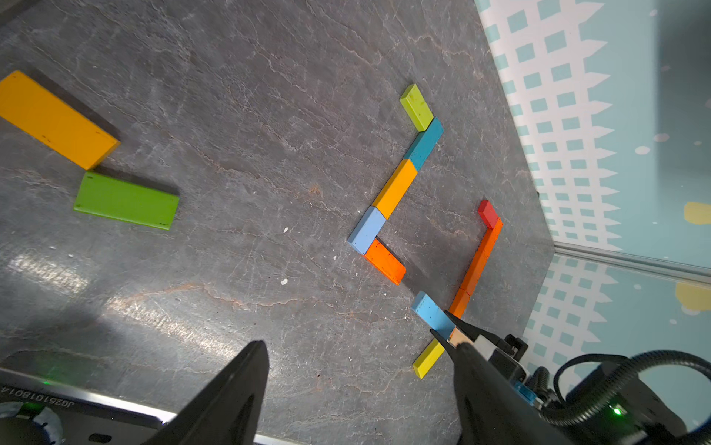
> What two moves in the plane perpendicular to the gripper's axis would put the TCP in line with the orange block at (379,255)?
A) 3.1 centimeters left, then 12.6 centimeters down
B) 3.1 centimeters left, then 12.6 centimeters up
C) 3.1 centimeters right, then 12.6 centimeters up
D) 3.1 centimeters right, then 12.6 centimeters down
D)
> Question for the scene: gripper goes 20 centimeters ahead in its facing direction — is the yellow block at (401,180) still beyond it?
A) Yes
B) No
A)
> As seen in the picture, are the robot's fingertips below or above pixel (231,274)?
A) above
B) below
B)
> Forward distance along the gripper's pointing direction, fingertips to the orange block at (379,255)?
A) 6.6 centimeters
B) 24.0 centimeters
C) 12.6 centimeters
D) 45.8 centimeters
B)
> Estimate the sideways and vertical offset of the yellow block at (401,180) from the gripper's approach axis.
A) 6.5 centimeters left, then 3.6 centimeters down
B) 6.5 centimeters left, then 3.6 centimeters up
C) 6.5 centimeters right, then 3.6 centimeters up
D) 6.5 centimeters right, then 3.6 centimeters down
D)
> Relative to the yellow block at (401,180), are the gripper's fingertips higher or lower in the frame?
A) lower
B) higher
A)
